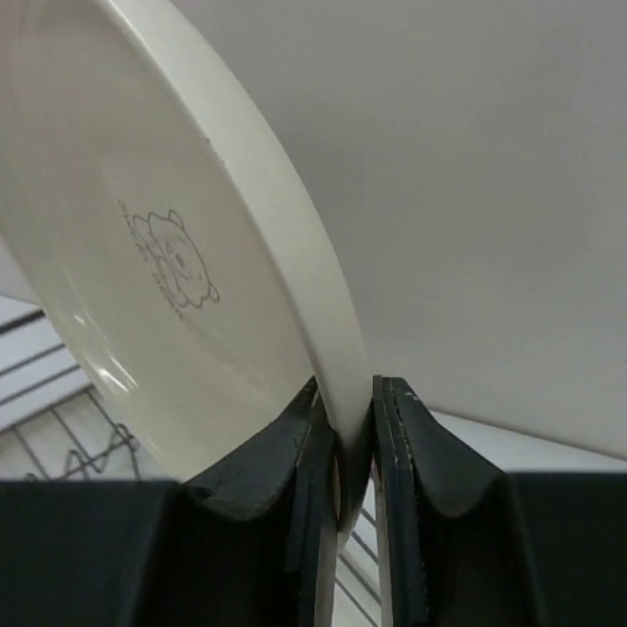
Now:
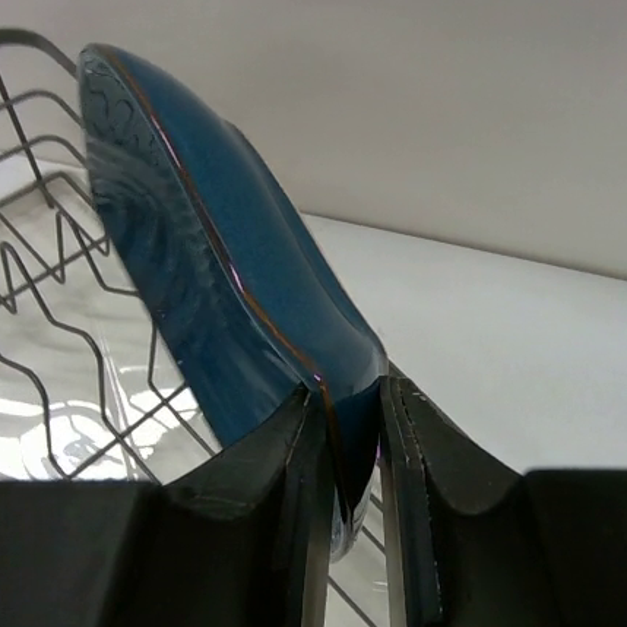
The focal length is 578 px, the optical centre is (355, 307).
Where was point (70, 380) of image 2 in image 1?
hidden
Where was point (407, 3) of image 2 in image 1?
[416, 264]
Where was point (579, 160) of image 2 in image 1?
[529, 361]
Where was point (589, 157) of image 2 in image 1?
[536, 359]
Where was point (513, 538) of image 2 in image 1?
on the gripper
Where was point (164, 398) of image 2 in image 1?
hidden
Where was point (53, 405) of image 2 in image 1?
hidden
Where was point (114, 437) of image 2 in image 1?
hidden
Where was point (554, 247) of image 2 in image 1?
[514, 419]
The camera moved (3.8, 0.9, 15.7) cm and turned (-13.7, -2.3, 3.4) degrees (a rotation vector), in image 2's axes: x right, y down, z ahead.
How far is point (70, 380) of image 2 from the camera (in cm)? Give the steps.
Match in image 1: hidden, so can't triangulate
Depth by eye: about 35.0 cm
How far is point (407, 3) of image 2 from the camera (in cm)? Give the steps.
Match in image 1: (416, 264)
Lens distortion: small
Without the rotation = (416, 264) rotated by (13.7, 2.3, -3.4) degrees = (436, 115)
Shift in y = 115 - 3 = 112 px
Pixels from centre = 115 - 307 = -192 px
Depth = (focal length * move down - pixels from centre * move ahead) / shift = (578 * 0.9 - (-192) * 15.7) / 112 = (520.2 - (-3014.4)) / 112 = 3534.6 / 112 = 31.6 cm
